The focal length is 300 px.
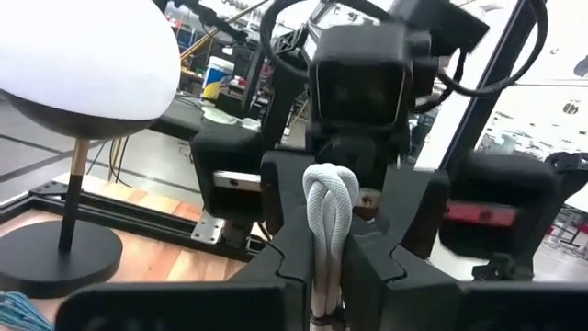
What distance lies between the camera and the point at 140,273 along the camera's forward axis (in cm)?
46.7

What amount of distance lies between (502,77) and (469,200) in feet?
1.524

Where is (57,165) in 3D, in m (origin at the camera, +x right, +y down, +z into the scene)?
(-1.819, -0.018, 2.237)

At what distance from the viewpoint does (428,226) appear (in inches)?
5.55

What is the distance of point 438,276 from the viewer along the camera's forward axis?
6.1 cm

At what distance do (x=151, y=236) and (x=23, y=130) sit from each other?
296.6 cm

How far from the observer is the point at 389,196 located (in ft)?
0.448

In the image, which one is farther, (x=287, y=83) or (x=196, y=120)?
(x=196, y=120)

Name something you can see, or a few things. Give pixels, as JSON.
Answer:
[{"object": "pale grey bundled cord", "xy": [331, 198]}]

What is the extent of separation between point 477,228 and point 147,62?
1.232 feet

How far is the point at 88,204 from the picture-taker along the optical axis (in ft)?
1.849

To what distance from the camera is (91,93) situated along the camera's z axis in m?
0.326

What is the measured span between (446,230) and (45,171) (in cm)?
269.2

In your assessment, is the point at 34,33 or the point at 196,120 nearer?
the point at 34,33

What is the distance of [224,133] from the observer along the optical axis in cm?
17.7

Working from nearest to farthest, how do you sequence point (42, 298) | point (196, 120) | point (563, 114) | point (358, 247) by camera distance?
point (358, 247) < point (42, 298) < point (196, 120) < point (563, 114)

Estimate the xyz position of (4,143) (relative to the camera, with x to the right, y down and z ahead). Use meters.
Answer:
(-2.245, -0.187, 2.261)

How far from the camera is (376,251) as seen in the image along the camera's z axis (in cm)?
7.1
